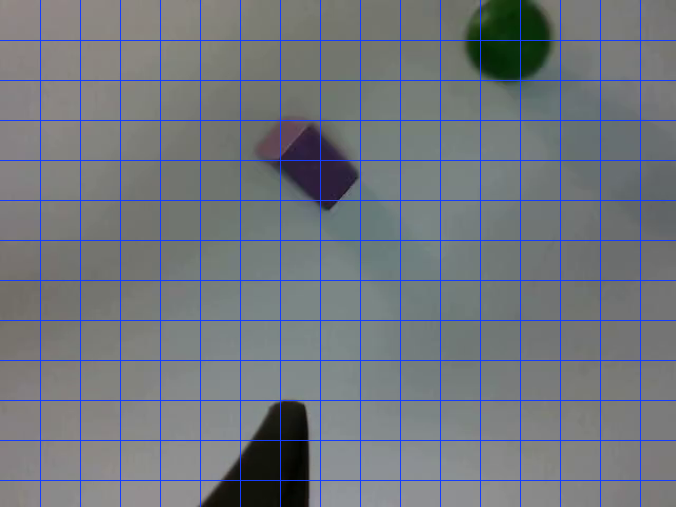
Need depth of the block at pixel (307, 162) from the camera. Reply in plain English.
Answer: The camera is 359 mm from the block at pixel (307, 162).
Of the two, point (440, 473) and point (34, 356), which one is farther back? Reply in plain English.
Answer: Point (34, 356).
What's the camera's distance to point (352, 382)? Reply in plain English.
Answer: About 341 mm from the camera.
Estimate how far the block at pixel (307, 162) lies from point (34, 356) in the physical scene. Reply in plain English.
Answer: About 192 mm, straight-line.
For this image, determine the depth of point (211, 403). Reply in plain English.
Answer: The camera is 349 mm from point (211, 403).
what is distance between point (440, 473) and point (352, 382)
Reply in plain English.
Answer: That's roughly 63 mm.
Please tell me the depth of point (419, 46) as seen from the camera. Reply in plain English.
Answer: Close to 390 mm.
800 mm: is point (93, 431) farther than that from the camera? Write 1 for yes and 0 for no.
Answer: 0
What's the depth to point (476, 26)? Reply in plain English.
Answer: 345 mm or so.
